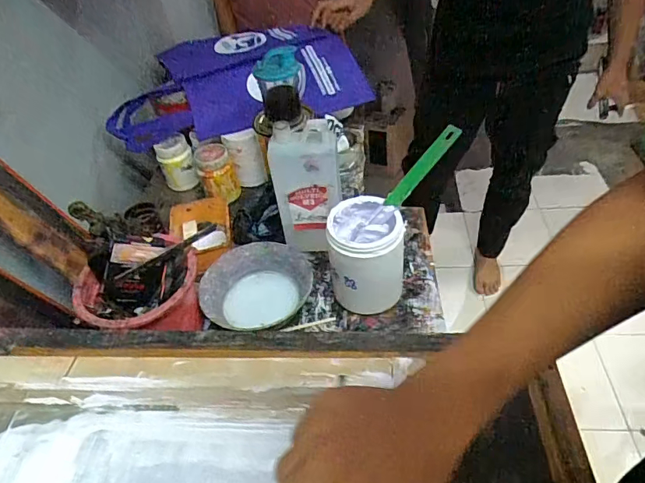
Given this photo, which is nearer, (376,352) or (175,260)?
(376,352)

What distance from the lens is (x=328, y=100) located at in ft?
3.094

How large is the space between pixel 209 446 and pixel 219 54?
2.945 ft

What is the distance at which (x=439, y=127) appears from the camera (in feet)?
4.576

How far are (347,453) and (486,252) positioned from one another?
1.590 m

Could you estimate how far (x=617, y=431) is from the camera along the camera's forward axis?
127.7 cm

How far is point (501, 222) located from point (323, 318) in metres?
1.193

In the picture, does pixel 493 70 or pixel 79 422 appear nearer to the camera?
pixel 79 422

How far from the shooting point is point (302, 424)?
11.57 inches

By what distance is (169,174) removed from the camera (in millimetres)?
911

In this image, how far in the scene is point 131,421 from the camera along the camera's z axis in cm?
42.7

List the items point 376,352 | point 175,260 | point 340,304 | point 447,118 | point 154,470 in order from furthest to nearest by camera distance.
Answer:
1. point 447,118
2. point 340,304
3. point 175,260
4. point 376,352
5. point 154,470

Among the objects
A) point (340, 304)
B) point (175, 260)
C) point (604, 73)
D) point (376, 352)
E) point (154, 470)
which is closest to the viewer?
point (154, 470)

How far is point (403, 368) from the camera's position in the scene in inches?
15.89

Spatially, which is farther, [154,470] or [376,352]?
[376,352]

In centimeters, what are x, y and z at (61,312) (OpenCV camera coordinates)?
(-36.2, 9.8, 65.3)

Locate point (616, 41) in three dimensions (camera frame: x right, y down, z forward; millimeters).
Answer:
(593, -403, 950)

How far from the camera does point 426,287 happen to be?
2.306ft

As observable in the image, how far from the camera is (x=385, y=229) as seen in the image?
0.632m

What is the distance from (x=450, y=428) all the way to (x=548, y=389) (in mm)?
160

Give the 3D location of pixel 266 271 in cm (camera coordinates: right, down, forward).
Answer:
(-8.6, 4.5, 71.4)

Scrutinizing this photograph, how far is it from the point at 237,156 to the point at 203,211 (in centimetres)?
12.8

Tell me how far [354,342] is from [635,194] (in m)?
0.273
